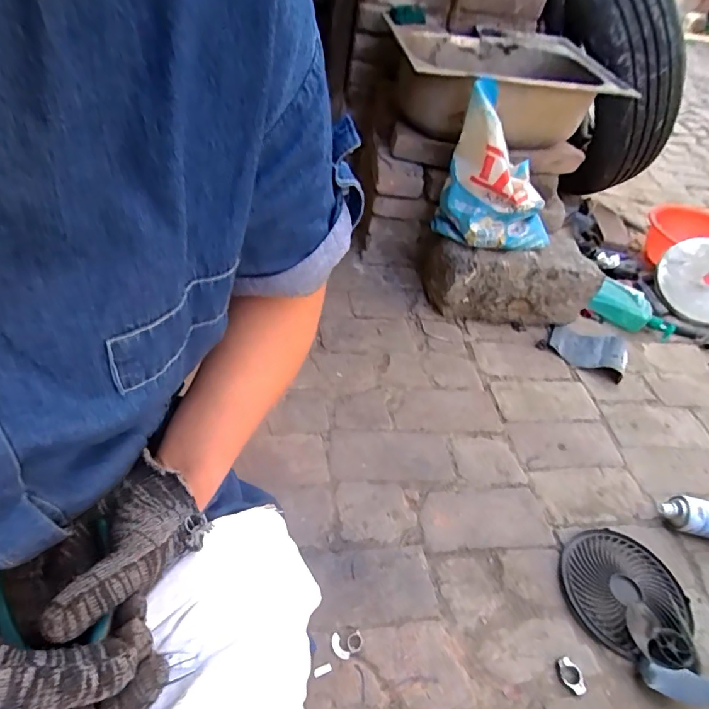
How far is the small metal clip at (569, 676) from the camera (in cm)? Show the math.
Edge pixels: (557, 659), (584, 695)
Physical size ≈ 6.4 cm
Size in the image = √((584 − 557)² + (695 − 659)²) = 45 px
Focal length ≈ 470 px
Distance = focal length × physical size / size in the image = 470 × 6.4 / 45 = 66.8 cm
